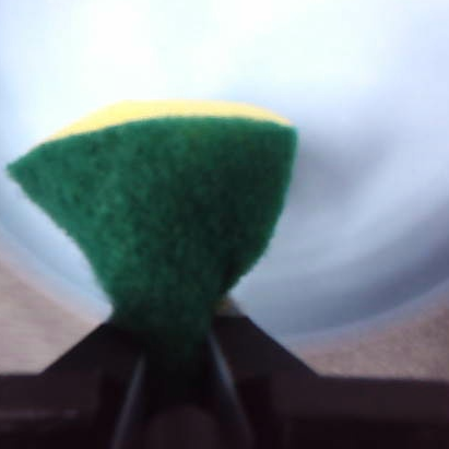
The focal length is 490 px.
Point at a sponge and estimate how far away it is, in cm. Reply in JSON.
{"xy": [168, 189], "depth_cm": 9.2}
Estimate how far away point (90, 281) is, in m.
0.23
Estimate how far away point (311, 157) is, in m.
0.18
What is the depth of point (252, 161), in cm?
9.9
